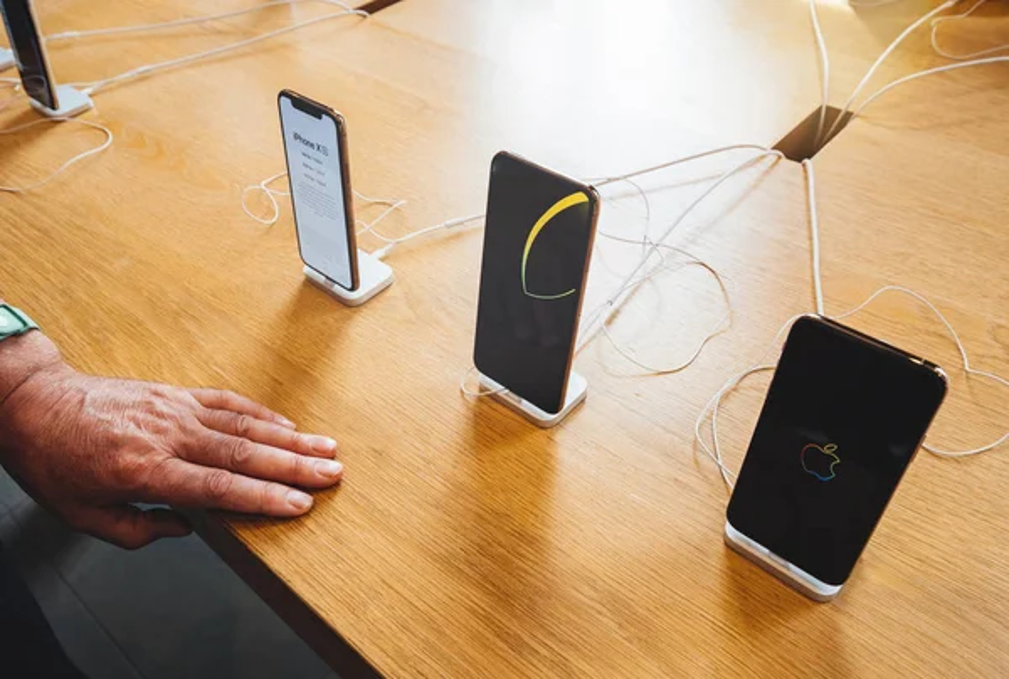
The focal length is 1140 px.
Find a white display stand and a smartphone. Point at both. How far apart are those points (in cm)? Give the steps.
White display stand: pixel (533, 410), depth ≈ 73.0 cm
Smartphone: pixel (828, 451), depth ≈ 61.2 cm
Offset in the image plane ≈ 15.6 cm
Depth offset = 73.0 - 61.2 = 11.8 cm
Distance = √(offset in the image plane² + depth offset²) = √(15.6² + 11.8²) = 19.6 cm
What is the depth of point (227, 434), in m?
0.70
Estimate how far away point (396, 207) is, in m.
0.89
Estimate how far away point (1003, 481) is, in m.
0.70
